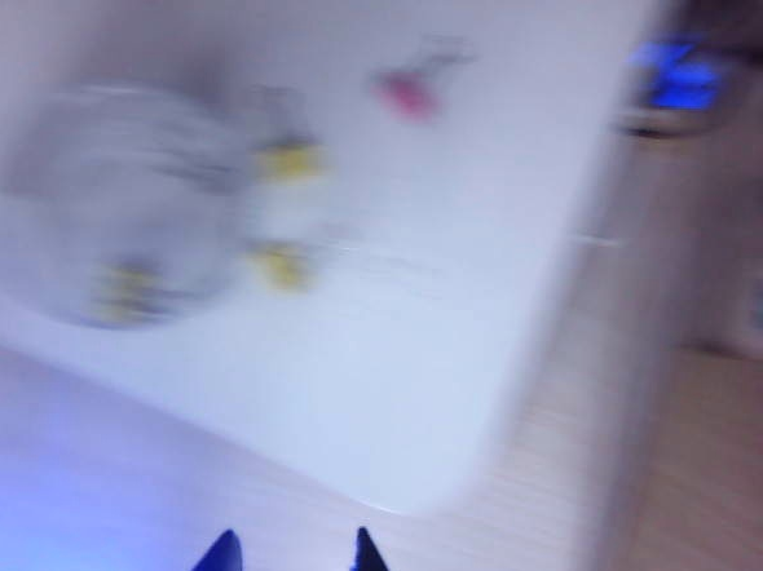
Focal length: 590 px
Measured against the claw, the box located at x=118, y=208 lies left.
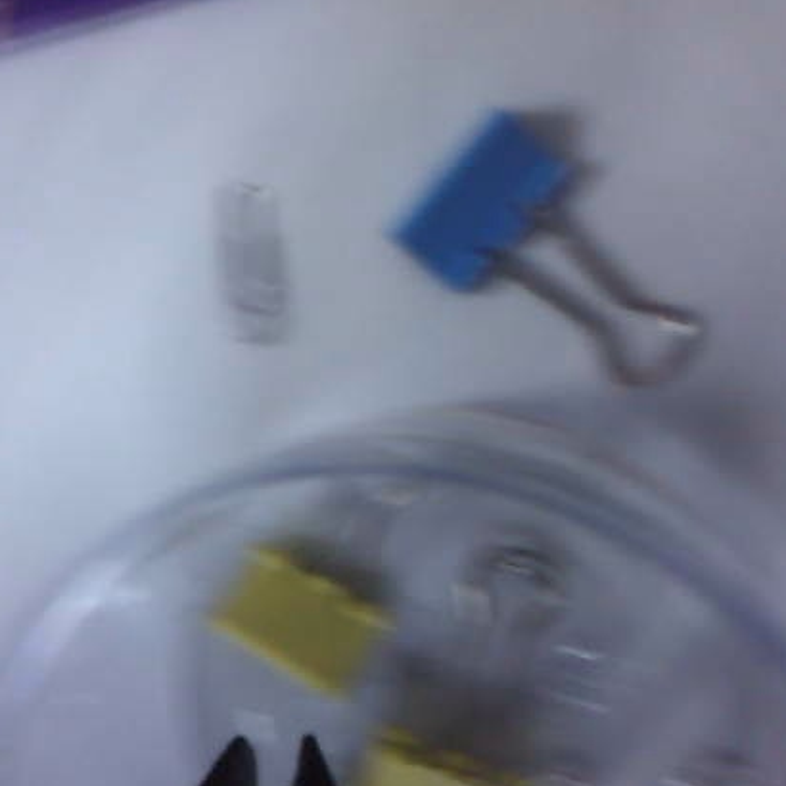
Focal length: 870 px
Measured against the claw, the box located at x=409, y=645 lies right.
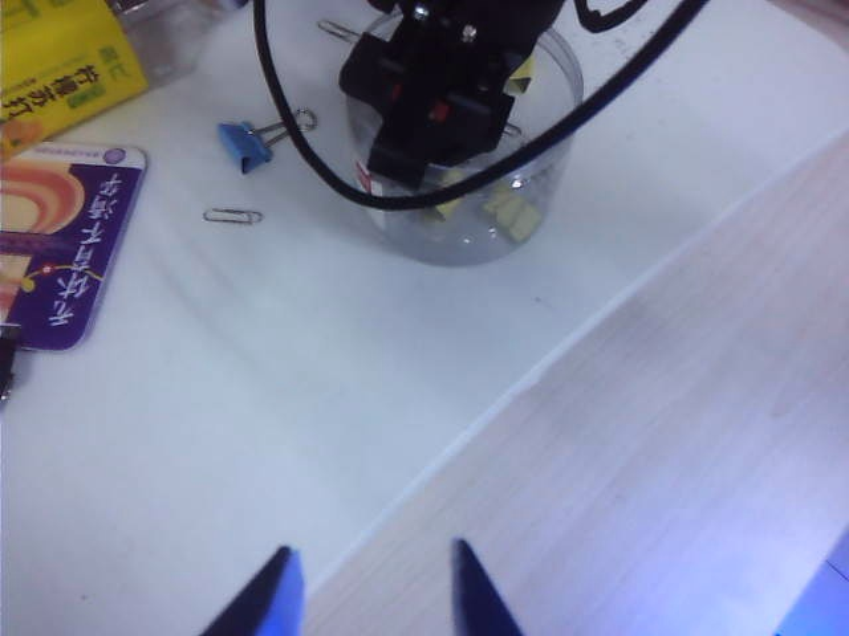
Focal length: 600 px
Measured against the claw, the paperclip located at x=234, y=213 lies left.
